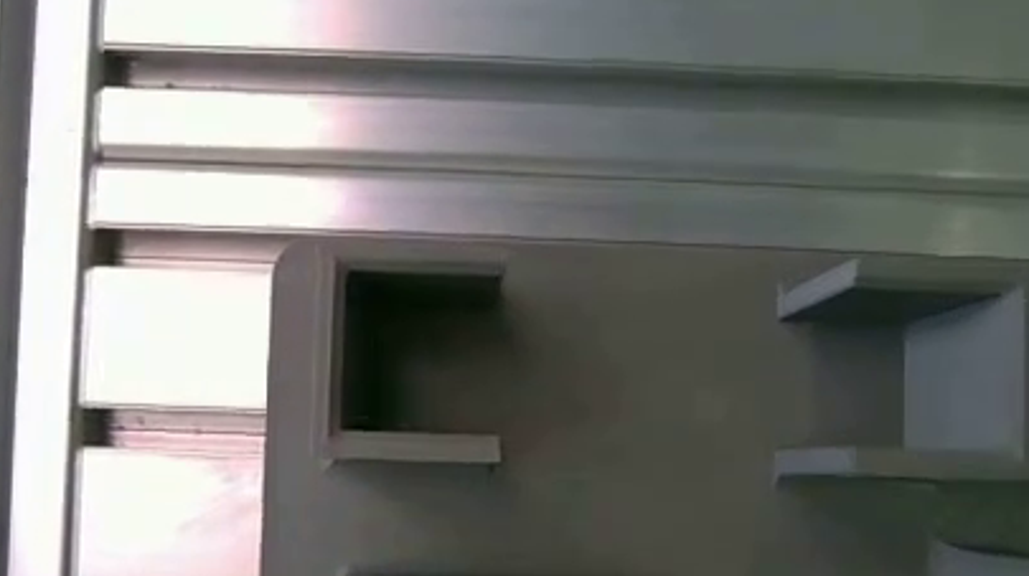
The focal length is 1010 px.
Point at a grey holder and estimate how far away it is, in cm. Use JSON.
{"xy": [923, 346], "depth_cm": 20.6}
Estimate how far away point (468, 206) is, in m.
0.22
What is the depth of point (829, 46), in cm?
22.2
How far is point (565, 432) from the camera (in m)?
0.21
